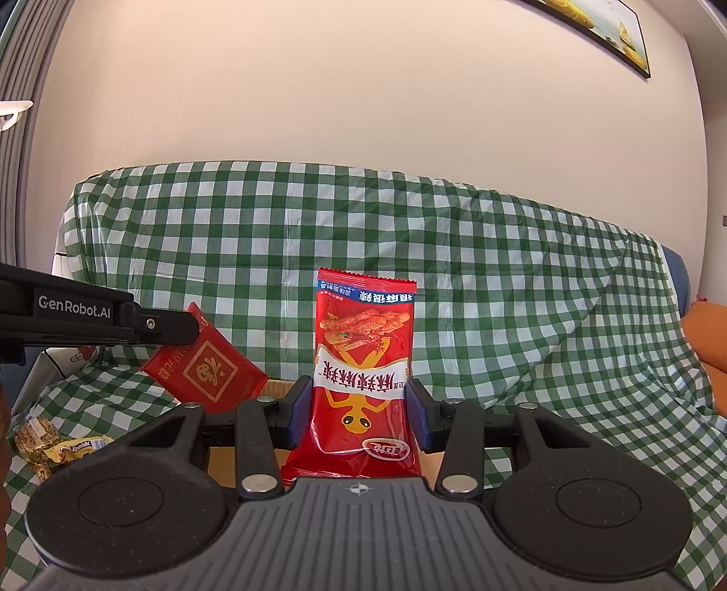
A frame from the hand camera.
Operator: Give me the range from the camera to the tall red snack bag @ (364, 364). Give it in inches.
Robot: Estimated at 5.9 in.
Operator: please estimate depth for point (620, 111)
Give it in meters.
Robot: It's roughly 0.832 m from the lens.
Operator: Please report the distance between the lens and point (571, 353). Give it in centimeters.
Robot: Maybe 69.6 cm.
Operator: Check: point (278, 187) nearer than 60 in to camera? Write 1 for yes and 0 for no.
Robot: 1
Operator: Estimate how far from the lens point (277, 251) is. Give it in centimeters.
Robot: Estimated at 63.2 cm.
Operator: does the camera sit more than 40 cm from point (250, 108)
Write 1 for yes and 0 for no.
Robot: 1
